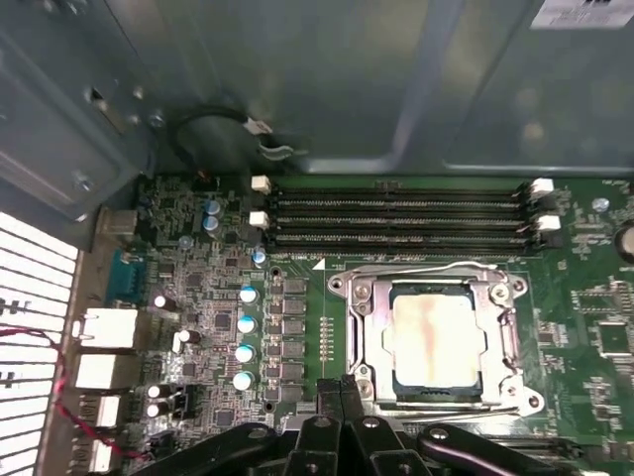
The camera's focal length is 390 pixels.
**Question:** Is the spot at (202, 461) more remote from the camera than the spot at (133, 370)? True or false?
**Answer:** false

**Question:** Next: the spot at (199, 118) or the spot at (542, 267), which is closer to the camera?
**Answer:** the spot at (199, 118)

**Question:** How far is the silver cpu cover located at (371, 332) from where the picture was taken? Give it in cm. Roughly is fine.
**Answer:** around 19 cm

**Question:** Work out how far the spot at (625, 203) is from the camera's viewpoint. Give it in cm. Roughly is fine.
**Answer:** around 22 cm

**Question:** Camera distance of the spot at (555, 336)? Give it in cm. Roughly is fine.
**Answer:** around 19 cm

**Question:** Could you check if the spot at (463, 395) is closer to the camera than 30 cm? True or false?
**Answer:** true

